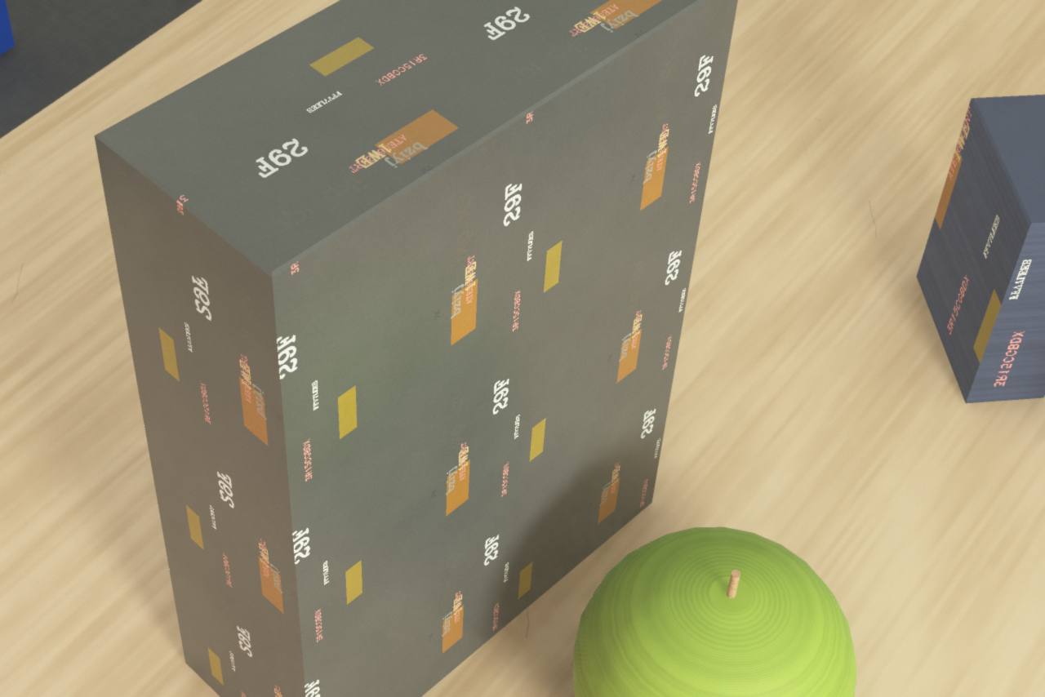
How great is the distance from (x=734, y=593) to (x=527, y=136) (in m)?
0.152

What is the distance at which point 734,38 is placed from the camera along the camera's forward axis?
78.0 centimetres

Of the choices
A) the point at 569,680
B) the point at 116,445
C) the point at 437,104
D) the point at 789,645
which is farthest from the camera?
the point at 116,445

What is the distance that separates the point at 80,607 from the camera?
56.8cm

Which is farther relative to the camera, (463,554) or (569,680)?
(569,680)

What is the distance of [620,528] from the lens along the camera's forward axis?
59.7 centimetres

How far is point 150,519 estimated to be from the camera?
592 millimetres

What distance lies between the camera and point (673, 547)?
509 mm

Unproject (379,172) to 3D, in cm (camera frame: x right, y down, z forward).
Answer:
(-3.1, -3.8, 38.8)

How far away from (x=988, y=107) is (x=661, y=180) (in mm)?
192

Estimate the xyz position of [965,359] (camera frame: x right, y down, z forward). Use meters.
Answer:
(0.160, 0.004, 0.640)

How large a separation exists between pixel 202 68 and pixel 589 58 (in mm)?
367

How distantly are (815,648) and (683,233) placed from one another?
12.1 cm

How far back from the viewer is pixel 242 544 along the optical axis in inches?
18.21

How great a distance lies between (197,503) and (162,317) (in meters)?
0.070

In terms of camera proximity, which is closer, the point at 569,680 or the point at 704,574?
the point at 704,574

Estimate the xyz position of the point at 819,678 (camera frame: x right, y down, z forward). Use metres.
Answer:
(0.082, 0.091, 0.488)

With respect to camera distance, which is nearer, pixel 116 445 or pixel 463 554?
pixel 463 554

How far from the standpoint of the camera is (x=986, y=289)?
61.6 centimetres

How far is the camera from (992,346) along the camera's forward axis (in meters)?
0.620

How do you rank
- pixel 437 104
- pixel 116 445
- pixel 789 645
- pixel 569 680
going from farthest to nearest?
pixel 116 445 > pixel 569 680 > pixel 789 645 > pixel 437 104

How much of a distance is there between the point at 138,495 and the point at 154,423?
144 millimetres

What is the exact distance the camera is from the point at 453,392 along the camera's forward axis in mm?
454
